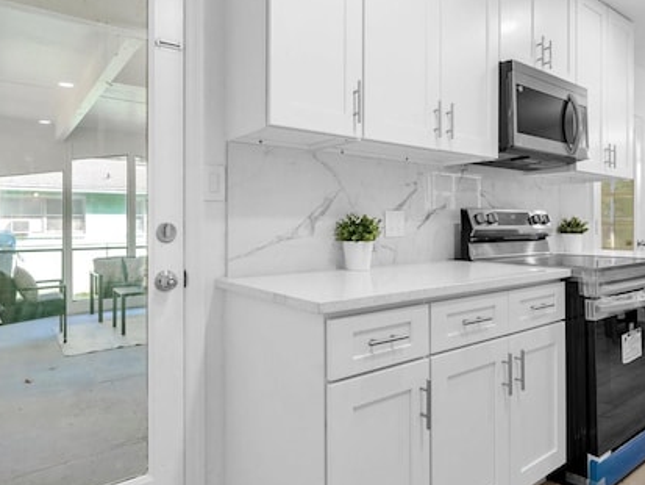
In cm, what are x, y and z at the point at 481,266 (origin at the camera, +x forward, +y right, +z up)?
(219, 72, -11)

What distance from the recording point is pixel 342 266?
2.12m

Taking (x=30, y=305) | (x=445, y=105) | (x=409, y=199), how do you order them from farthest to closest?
(x=409, y=199) → (x=445, y=105) → (x=30, y=305)

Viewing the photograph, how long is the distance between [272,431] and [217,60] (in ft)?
4.17

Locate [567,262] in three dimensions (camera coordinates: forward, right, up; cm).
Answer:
(236, 119, -9)

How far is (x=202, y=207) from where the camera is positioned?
1744 millimetres

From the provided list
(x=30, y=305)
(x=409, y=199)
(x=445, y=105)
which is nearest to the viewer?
(x=30, y=305)

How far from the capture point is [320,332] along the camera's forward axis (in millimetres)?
1306

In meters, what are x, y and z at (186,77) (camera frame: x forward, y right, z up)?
(1.69, -0.47, 0.57)

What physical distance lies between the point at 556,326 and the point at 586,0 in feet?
6.69

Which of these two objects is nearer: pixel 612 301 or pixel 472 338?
pixel 472 338

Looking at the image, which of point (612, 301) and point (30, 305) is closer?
point (30, 305)

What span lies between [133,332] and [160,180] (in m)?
0.51

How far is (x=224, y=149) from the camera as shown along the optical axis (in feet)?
5.88

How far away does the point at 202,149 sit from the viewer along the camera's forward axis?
68.1 inches

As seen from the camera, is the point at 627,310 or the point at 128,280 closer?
the point at 128,280

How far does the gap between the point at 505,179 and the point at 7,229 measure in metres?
2.49

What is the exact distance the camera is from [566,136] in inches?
98.4

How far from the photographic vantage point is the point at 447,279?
174cm

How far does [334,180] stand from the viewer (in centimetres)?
211

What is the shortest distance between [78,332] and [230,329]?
0.48 m

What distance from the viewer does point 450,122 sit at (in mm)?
2037

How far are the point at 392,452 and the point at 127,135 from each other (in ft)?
4.29
